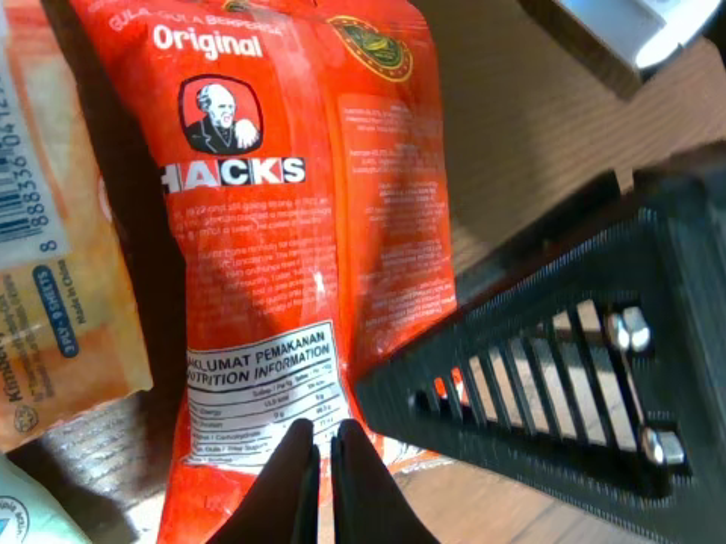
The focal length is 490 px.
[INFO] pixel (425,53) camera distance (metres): 0.144
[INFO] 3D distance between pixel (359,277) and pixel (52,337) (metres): 0.071
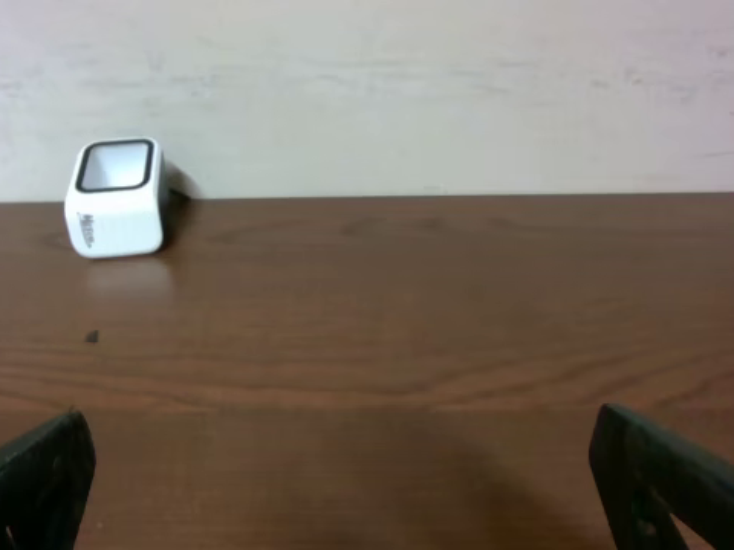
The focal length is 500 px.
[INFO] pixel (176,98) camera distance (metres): 0.543
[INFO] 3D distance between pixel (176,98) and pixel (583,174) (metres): 0.485
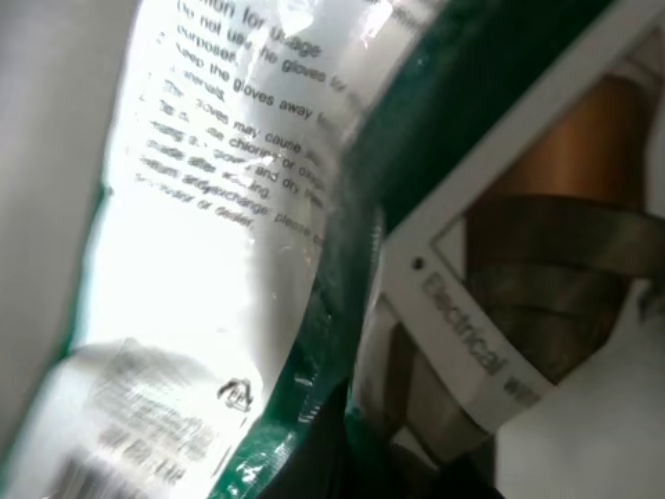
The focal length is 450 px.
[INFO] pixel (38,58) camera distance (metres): 0.104
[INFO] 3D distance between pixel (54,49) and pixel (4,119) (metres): 0.020
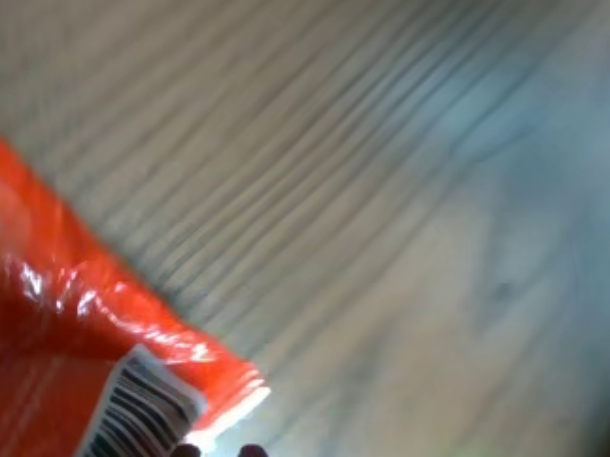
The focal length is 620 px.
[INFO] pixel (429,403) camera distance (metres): 0.189
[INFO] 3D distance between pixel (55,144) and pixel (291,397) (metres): 0.082
